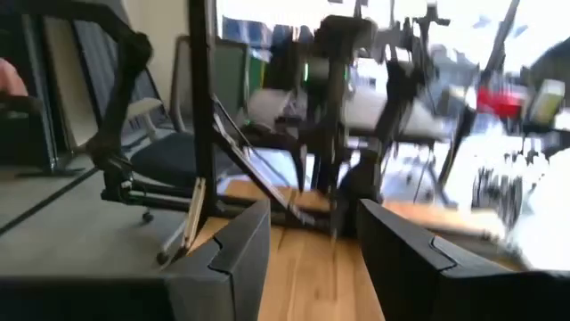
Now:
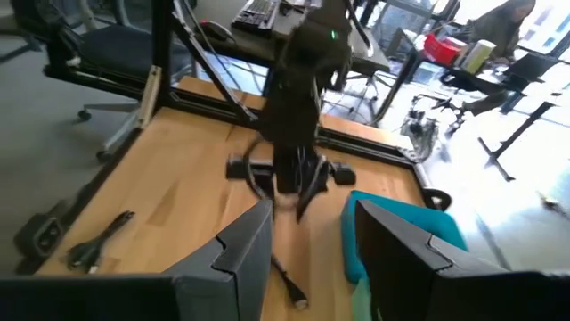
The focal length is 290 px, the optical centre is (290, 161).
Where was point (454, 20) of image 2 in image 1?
[503, 71]
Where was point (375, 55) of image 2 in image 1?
[427, 123]
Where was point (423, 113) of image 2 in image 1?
[495, 173]
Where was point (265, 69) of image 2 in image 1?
[312, 158]
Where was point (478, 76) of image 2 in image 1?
[555, 126]
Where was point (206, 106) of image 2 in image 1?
hidden
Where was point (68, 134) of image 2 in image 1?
[132, 237]
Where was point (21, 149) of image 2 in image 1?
[91, 257]
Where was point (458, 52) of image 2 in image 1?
[521, 105]
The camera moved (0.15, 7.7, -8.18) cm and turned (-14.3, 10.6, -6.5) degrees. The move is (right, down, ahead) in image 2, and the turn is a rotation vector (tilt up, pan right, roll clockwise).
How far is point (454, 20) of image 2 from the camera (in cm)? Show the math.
In image 1: (503, 71)
Lens distortion: small
Without the rotation = (503, 71) rotated by (14.3, -10.6, 6.5) degrees = (458, 22)
Disparity in x = 458 - 454 = 4 px, too small to triangulate
Depth ≈ 320.1 cm
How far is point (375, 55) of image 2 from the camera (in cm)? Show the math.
In image 1: (427, 123)
Lens distortion: small
Without the rotation = (427, 123) rotated by (14.3, -10.6, 6.5) degrees = (379, 64)
Disparity in y = 64 - 55 = 9 px, too small to triangulate
Depth ≈ 112.9 cm
